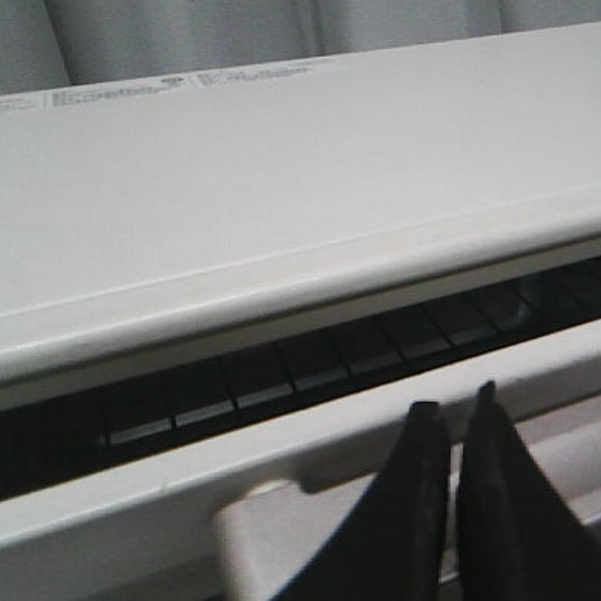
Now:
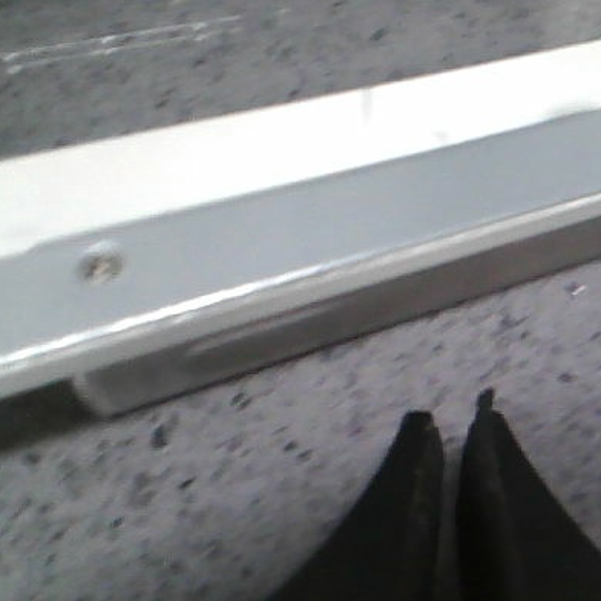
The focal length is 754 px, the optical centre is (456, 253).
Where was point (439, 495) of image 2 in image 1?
on the gripper
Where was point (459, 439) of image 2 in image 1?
on the gripper
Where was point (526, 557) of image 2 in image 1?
on the gripper
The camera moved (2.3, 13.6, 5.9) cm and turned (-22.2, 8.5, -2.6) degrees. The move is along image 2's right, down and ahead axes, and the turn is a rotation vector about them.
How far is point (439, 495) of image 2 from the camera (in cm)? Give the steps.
In image 1: it moves with the camera, so can't triangulate
Depth by eye ≈ 8.7 cm
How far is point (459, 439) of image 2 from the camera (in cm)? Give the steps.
In image 1: it moves with the camera, so can't triangulate
Depth by eye ≈ 11.1 cm
